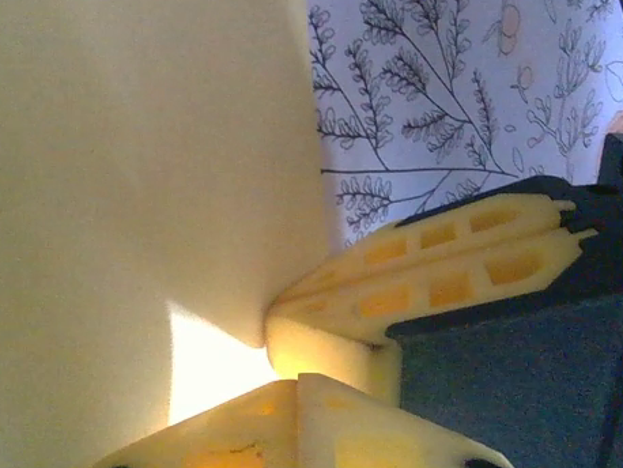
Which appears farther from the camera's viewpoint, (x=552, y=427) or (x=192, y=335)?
(x=192, y=335)

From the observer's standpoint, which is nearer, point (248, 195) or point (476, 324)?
point (476, 324)

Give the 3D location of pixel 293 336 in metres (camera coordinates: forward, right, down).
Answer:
(0.106, -0.004, 0.020)

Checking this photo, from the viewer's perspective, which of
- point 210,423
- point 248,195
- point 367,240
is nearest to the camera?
point 210,423

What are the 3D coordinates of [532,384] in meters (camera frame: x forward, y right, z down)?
(0.082, 0.033, 0.023)

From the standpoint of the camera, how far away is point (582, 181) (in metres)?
0.21

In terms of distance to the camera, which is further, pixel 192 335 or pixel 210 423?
pixel 192 335

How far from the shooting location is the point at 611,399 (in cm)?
8.1

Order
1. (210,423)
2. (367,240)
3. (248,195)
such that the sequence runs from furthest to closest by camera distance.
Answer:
(367,240)
(248,195)
(210,423)

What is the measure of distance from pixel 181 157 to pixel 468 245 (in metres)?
0.06

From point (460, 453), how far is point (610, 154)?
0.314 feet

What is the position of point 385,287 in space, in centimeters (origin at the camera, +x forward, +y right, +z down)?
(10.3, 1.4, 1.0)

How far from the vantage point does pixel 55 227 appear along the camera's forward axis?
3.23 inches

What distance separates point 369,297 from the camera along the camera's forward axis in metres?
0.10

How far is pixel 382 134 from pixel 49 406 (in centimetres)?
9.0

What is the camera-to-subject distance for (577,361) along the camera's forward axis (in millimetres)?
79

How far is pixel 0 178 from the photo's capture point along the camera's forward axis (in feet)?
0.25

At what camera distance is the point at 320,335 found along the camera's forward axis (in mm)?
98

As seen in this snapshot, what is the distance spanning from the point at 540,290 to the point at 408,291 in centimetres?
2.4

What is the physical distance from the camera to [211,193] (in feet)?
0.33

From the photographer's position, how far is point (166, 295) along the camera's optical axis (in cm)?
9.9

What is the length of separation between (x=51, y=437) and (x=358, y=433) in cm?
5.6
